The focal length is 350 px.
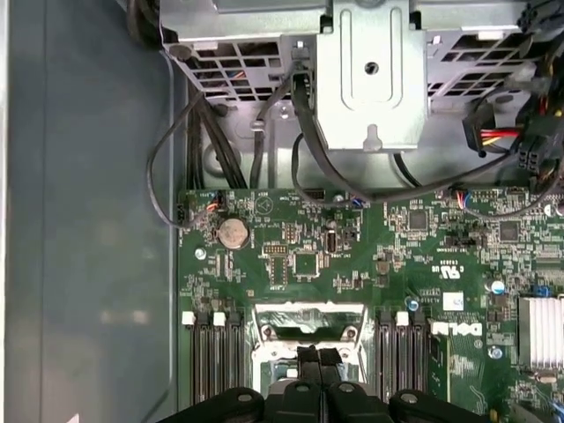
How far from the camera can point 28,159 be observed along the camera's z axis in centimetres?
11.2

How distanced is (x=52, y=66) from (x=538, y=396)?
0.316 metres

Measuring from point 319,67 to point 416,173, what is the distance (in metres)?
0.123

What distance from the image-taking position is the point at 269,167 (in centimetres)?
25.3

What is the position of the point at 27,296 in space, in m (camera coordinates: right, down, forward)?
(-0.082, 0.026, 0.111)

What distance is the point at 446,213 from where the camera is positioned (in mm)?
229

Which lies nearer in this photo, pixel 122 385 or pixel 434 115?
pixel 122 385

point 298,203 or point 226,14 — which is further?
point 298,203

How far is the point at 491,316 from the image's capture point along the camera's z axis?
8.82 inches

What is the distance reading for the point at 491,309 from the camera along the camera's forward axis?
22.5 centimetres

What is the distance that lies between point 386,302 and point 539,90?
0.476 feet

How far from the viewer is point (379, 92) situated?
0.152m

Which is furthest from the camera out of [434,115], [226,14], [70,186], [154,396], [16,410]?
[434,115]

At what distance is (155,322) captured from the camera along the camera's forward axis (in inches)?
8.41

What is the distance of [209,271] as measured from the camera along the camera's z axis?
0.788 feet

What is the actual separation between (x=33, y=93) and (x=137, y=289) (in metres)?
0.110

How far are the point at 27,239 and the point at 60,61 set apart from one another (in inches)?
2.69

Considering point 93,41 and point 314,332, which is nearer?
point 93,41

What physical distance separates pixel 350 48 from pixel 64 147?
125 millimetres

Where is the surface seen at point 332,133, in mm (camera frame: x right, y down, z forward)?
(22, -37, 154)

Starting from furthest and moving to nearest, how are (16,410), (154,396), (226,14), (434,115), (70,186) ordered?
1. (434,115)
2. (154,396)
3. (226,14)
4. (70,186)
5. (16,410)

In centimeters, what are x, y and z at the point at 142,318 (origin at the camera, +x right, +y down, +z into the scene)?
(-7.9, 5.8, 19.7)

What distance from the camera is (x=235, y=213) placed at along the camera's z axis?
239mm
